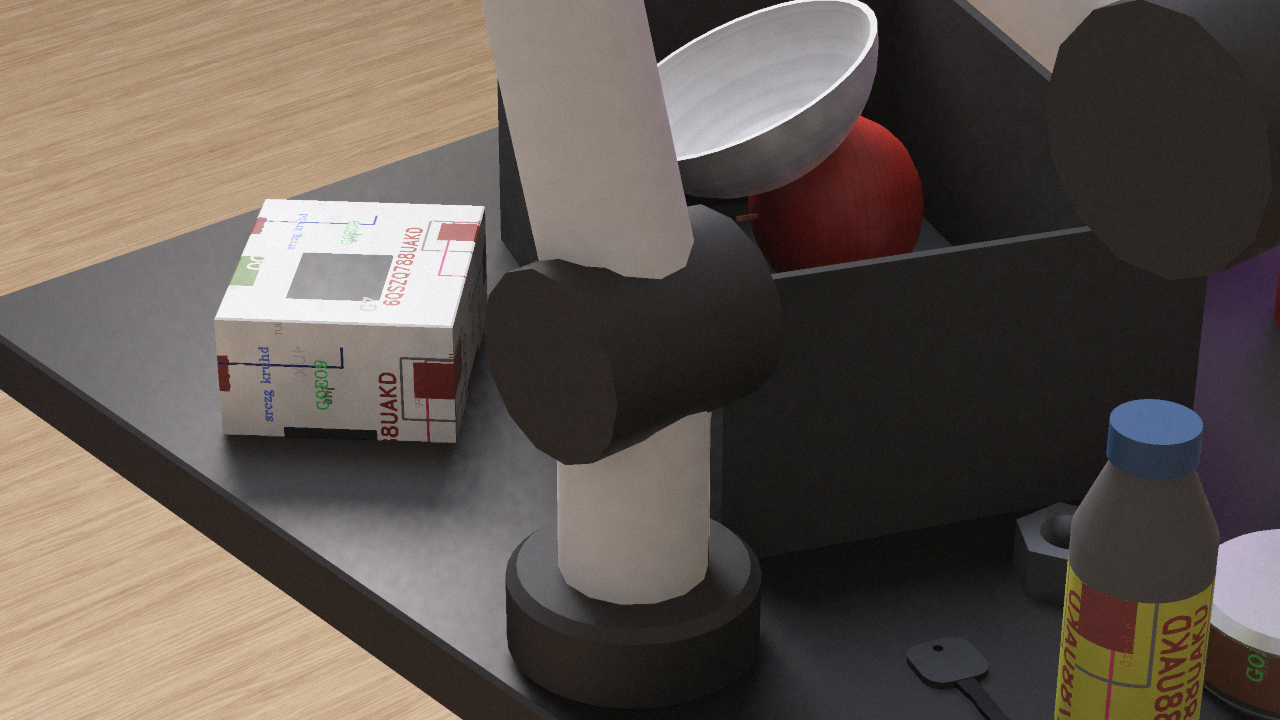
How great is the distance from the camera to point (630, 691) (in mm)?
1017

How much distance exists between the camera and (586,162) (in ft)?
3.15

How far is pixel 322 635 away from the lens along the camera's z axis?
2.58 m

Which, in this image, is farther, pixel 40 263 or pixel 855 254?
pixel 40 263

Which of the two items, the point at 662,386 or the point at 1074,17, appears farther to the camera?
the point at 662,386

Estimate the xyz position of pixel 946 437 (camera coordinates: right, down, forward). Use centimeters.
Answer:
(11.9, 3.0, 111.8)

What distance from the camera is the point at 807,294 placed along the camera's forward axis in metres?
1.07

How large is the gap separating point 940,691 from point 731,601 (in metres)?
0.08

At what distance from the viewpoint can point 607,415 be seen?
96.2 centimetres

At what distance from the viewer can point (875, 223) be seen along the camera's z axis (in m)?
1.26

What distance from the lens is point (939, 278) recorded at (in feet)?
3.55

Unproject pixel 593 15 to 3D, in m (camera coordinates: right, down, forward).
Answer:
(-0.015, -0.113, 0.950)

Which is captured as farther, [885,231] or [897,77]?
[897,77]

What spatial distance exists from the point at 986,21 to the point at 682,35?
14.5 cm

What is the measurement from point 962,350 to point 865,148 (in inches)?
7.23

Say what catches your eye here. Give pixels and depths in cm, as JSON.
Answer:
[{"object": "bottle", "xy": [1140, 575], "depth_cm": 93.8}, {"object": "bowl", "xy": [765, 89], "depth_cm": 129.2}]

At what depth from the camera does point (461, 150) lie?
144.9 centimetres

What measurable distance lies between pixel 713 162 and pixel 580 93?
0.810 feet
